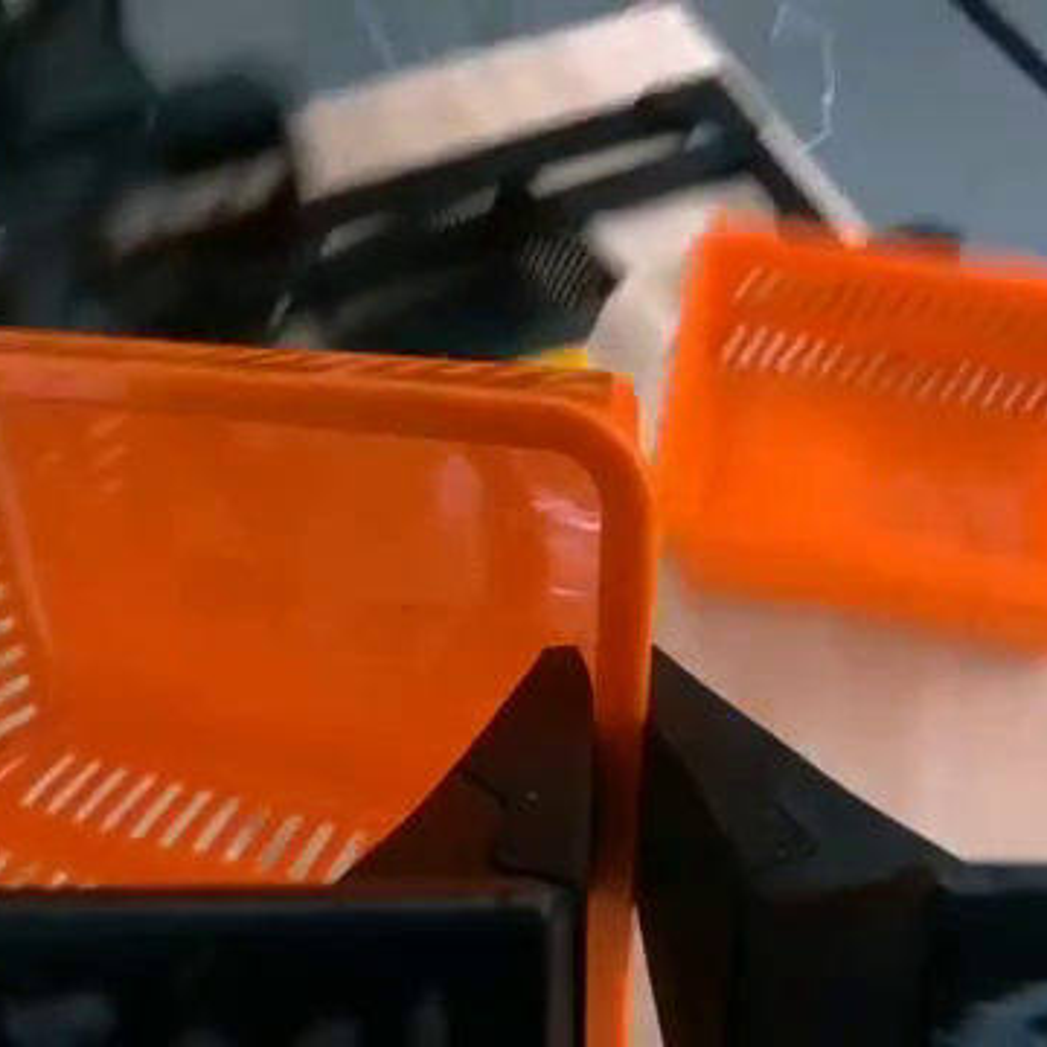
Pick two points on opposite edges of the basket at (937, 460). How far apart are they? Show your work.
Actual span ≈ 11.6 cm
Edges: (932, 627), (978, 264)
Apparent span = √((978 - 932)² + (627 - 264)²) = 366 px
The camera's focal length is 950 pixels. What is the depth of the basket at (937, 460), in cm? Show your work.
Distance = focal length · actual span / apparent span = 950 · 11.6 / 366 = 30.1 cm
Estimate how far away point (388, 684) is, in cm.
16.6
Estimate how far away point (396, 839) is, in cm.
6.4
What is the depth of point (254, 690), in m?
0.173
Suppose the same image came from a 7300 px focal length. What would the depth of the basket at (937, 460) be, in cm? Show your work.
Distance = focal length · actual span / apparent span = 7300 · 11.6 / 366 = 231.4 cm
